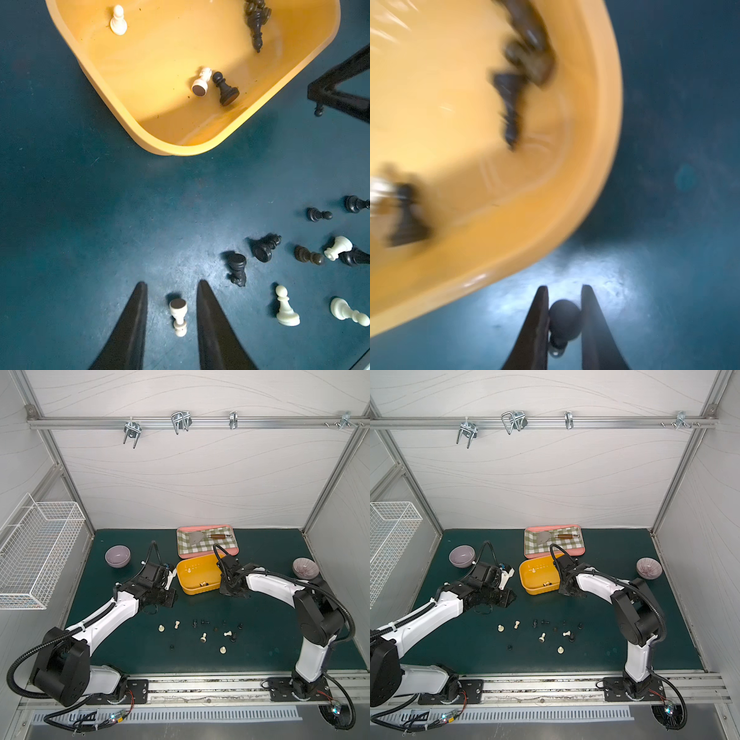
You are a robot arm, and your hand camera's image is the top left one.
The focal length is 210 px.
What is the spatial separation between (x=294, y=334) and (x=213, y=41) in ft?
1.03

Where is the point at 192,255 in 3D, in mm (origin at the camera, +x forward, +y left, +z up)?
(206, -6, -65)

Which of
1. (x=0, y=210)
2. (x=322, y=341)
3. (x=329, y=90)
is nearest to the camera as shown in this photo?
(x=0, y=210)

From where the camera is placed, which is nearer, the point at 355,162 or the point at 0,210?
the point at 0,210

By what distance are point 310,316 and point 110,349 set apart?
26.4cm

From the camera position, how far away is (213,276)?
8.36 inches

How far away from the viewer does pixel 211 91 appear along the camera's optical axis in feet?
0.73

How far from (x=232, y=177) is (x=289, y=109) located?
0.371 feet

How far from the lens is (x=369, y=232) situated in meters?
0.29

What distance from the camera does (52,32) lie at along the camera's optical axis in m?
0.18

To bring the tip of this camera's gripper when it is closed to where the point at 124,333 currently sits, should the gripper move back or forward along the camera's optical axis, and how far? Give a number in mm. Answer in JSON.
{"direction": "back", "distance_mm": 31}

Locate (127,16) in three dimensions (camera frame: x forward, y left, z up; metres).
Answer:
(0.198, 0.058, 0.156)

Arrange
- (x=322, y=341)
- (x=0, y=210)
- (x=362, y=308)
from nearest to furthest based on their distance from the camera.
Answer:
(x=0, y=210) < (x=322, y=341) < (x=362, y=308)

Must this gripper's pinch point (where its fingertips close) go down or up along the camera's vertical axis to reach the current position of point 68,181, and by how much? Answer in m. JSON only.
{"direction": "up", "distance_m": 0.051}

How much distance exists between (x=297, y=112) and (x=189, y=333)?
10.32 inches

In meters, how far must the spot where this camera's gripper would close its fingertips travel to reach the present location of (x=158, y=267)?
0.10

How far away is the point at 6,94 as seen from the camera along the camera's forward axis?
163 millimetres

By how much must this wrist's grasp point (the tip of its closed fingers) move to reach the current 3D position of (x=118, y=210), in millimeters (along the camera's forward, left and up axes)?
(90, 55, 27)

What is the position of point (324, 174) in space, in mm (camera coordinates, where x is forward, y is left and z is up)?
(269, -171, 13)

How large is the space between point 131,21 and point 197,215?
0.19 metres

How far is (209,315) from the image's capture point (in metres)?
0.07

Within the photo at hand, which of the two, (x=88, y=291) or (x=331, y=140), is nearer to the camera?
(x=88, y=291)

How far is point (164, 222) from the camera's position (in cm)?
19.9

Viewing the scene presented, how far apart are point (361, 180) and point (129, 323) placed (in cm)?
33.7

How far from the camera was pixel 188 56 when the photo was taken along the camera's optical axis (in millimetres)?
216

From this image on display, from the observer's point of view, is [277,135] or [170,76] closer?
[170,76]

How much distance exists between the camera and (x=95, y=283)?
0.18 m
